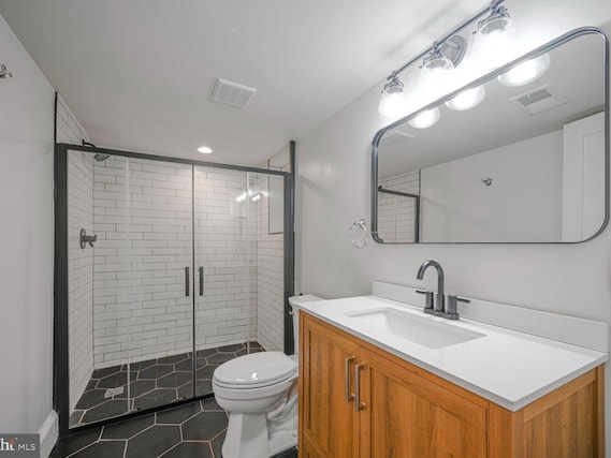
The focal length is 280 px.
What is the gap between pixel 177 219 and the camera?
252 cm

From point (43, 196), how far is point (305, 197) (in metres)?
1.84

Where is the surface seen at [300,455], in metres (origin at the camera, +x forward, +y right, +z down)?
(1.48, -0.03, 1.19)

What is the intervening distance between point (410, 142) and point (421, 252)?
2.02ft

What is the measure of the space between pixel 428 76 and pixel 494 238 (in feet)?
2.58

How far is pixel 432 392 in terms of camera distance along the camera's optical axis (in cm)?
78

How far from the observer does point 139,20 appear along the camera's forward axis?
51.6 inches

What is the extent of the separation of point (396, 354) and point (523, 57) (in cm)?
119

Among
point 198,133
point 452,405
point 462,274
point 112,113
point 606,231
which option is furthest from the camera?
point 198,133

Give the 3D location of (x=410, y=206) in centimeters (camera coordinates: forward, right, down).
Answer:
(154, 58, -13)

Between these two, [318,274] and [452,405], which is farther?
[318,274]

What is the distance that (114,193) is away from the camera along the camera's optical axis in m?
2.34

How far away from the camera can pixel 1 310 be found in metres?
1.28

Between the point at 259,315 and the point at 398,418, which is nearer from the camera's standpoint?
the point at 398,418

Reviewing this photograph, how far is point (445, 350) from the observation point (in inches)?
34.2

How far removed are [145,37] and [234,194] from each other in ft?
4.61

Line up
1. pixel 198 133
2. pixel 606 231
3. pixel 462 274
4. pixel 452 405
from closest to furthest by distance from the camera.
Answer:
pixel 452 405
pixel 606 231
pixel 462 274
pixel 198 133

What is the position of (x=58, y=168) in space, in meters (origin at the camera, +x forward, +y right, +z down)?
(1.89, -1.64, -0.40)

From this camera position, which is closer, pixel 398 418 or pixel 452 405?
pixel 452 405

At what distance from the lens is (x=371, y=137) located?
1827 mm

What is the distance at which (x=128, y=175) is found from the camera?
2.31 metres

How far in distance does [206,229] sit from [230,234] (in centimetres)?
22

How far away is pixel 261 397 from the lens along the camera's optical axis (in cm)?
164
